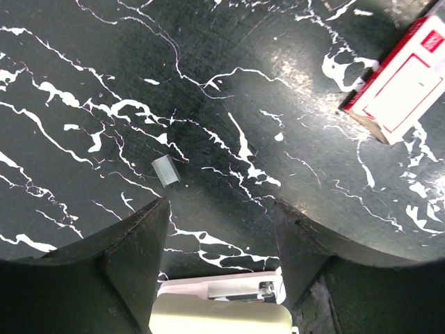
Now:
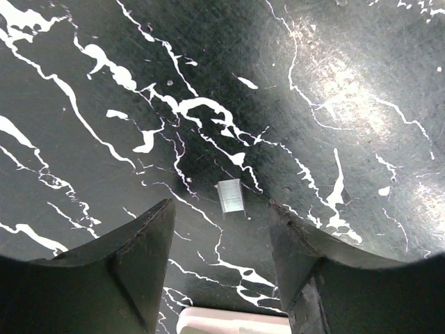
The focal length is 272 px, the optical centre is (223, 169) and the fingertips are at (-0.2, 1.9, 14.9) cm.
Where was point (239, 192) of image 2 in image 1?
[171, 165]
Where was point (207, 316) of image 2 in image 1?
[180, 284]
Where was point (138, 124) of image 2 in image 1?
[87, 130]
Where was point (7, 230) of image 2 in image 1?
[10, 243]
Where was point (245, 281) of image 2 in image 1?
[203, 244]
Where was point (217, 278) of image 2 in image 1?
[180, 247]
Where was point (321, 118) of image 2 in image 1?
[210, 93]
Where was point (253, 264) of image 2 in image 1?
[204, 227]
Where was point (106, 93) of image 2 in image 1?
[60, 113]
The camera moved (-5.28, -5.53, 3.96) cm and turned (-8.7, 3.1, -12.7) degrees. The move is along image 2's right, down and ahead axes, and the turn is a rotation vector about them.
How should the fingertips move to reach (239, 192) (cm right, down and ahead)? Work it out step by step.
Same point in image 1: (171, 165)
Lens distortion: small
Without the rotation = (171, 165) rotated by (8.7, -3.1, 12.7) degrees = (162, 110)
Parallax in y = 110 - 192 = -82 px
Pixels from centre = 110 - 169 = -59 px
Depth = (focal length · move down - pixels from centre · move ahead) / parallax = (272 · (-5.53) - (-59) · 3.96) / (-82) = (-1504.16 - (-233.64)) / (-82) = -1270.52 / (-82) = 15.5 cm
Right of the camera = (x - centre x) · depth / focal length = (239 - 223) · 15.5 / 272 = 0.9 cm
Down from the camera = (y - centre y) · depth / focal length = (192 - 169) · 15.5 / 272 = 1.3 cm
Offset = (right, down, depth) - fingertips = (0.9, 1.3, 15.5) - (-0.2, 1.9, 14.9) = (1.1, -0.6, 0.6) cm
Between the fingers? maybe
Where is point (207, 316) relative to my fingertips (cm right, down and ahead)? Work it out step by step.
Same point in image 1: (180, 284)
Lens distortion: small
Without the rotation = (180, 284) rotated by (8.7, -3.1, 12.7) degrees = (148, 226)
Parallax in y = 226 - 316 = -90 px
Pixels from centre = 226 - 169 = 57 px
Depth = (focal length · move down - pixels from centre · move ahead) / parallax = (272 · (-5.53) - 57 · 3.96) / (-90) = (-1504.16 - 225.72) / (-90) = -1729.88 / (-90) = 19.2 cm
Right of the camera = (x - centre x) · depth / focal length = (207 - 223) · 19.2 / 272 = -1.1 cm
Down from the camera = (y - centre y) · depth / focal length = (316 - 169) · 19.2 / 272 = 10.4 cm
Offset = (right, down, depth) - fingertips = (-1.1, 10.4, 19.2) - (-0.2, 1.9, 14.9) = (-0.9, 8.5, 4.3) cm
Between the fingers? no
